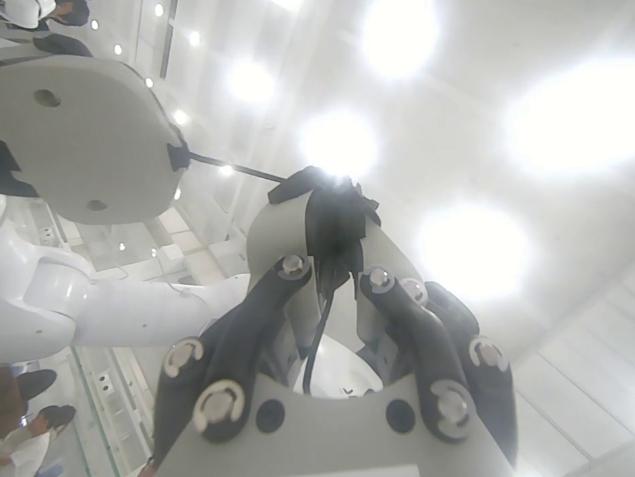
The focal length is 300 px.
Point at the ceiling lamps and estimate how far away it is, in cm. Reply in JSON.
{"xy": [400, 27], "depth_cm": 391.2}
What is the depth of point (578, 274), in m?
3.962
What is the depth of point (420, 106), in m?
4.037
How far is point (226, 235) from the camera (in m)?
5.800
